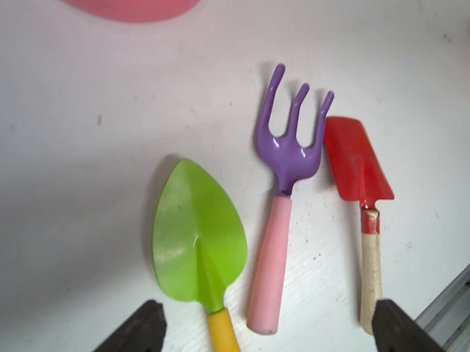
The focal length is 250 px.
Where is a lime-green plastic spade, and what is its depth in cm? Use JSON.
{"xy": [198, 233], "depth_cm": 20.5}
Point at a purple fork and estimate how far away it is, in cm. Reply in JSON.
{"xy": [293, 161], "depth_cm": 24.7}
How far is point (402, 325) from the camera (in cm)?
7.8
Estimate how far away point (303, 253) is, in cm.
24.1
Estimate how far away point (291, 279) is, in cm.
23.3
